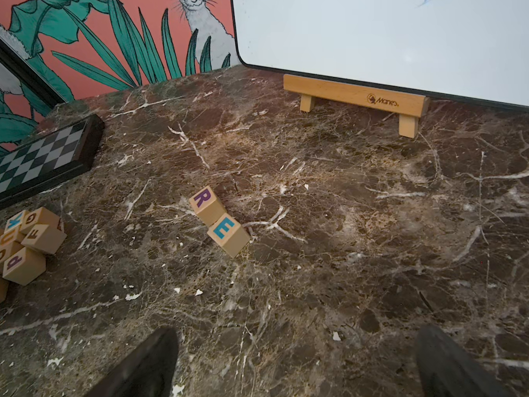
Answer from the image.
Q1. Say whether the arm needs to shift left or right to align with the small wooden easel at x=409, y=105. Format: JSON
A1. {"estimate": "right"}

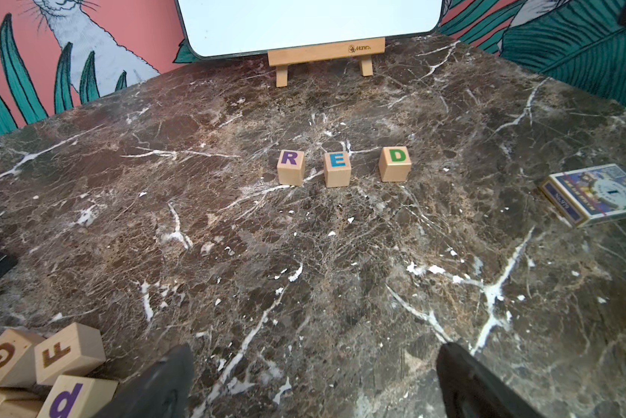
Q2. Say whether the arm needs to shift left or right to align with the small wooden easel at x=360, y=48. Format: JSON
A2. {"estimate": "right"}

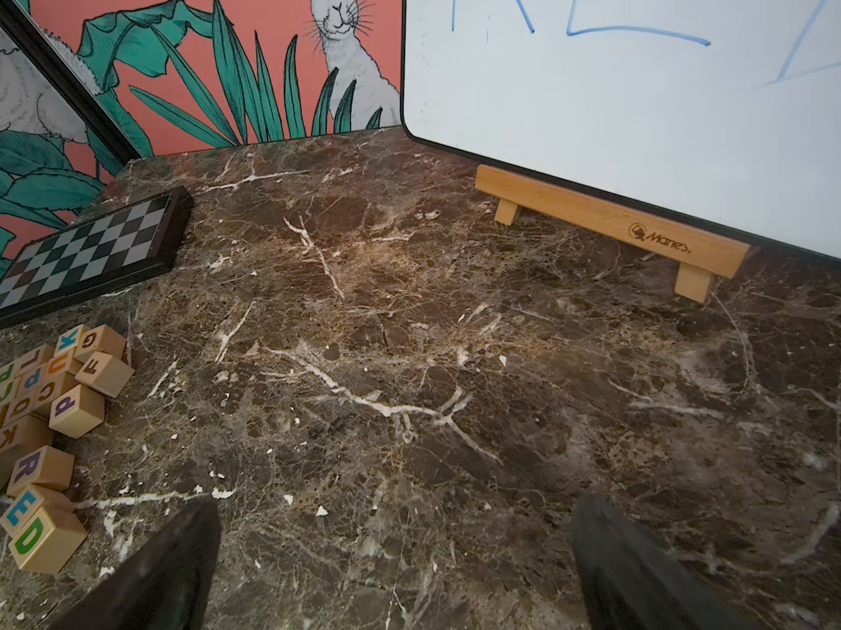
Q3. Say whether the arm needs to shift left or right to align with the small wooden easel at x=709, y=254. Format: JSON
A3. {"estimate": "right"}

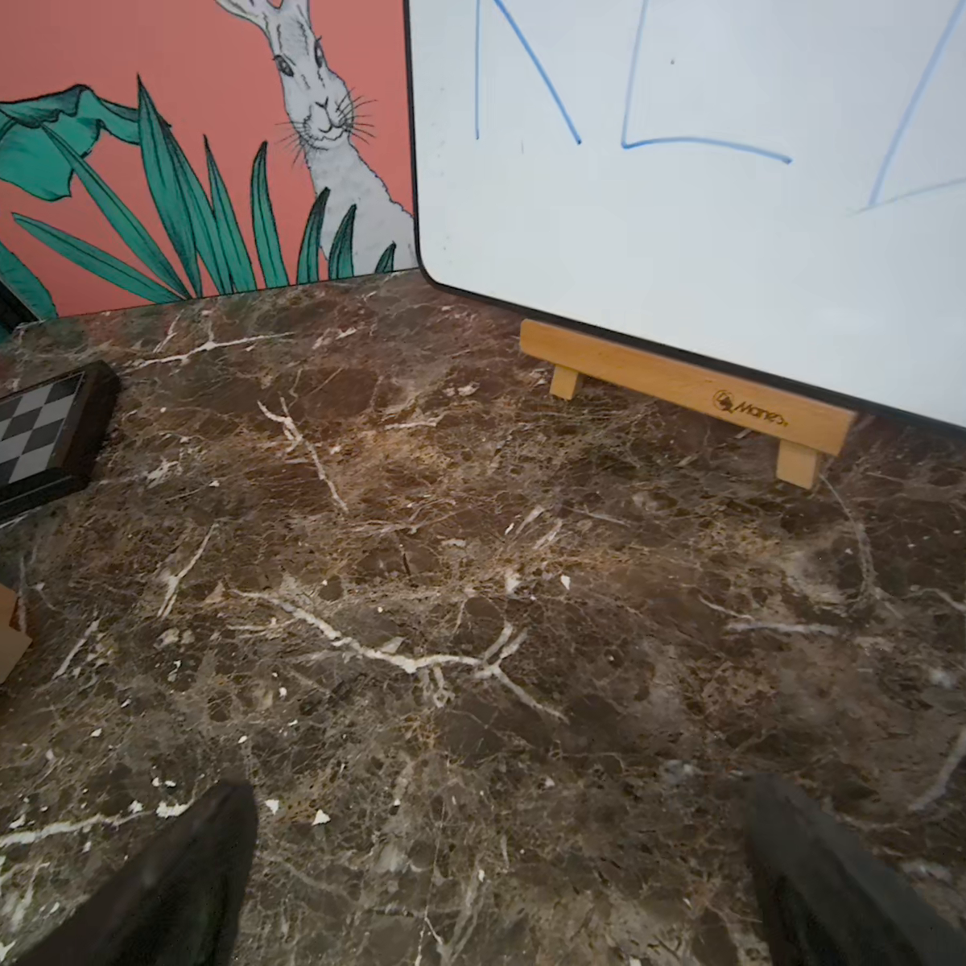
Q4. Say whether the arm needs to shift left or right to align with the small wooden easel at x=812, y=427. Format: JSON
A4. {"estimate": "right"}

